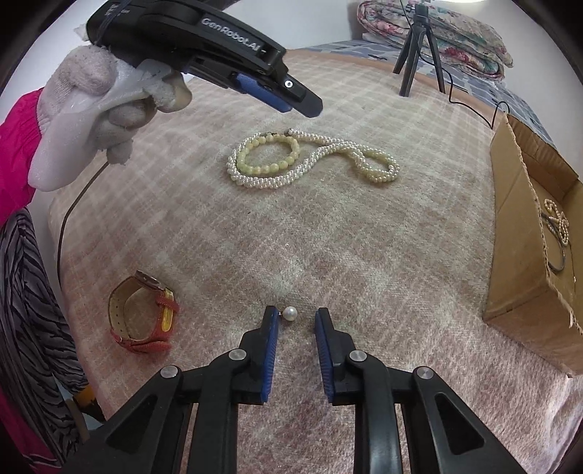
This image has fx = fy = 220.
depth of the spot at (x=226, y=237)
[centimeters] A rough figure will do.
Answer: Its depth is about 16 centimeters.
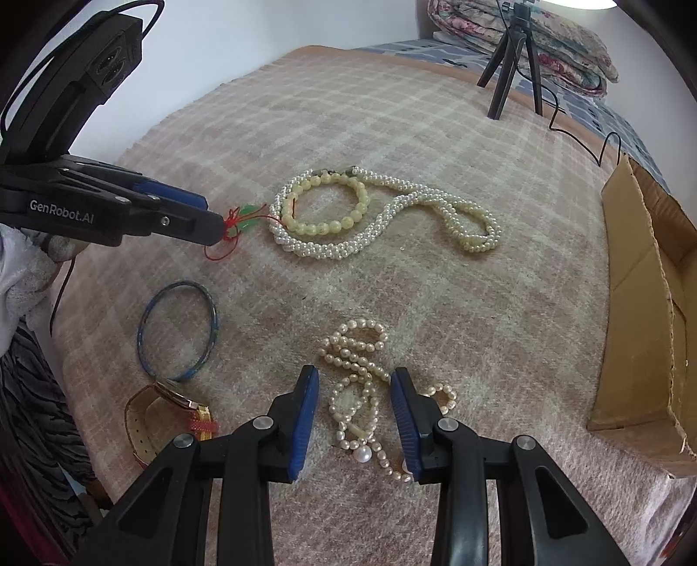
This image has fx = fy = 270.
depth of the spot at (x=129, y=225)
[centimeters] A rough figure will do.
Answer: Its depth is about 8 centimeters.
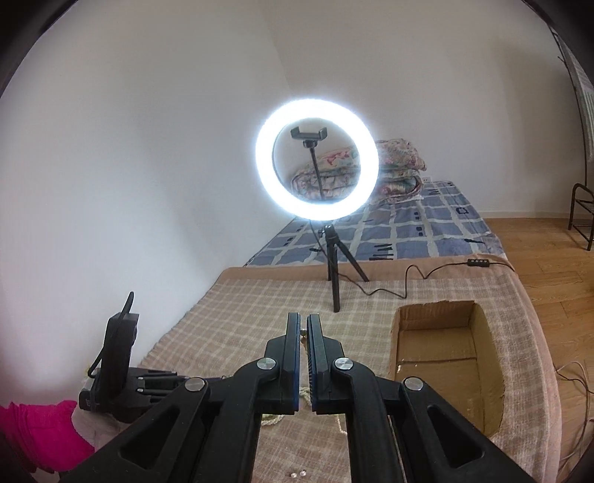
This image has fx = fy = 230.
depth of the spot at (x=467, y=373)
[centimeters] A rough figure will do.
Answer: Its depth is about 27 centimeters.
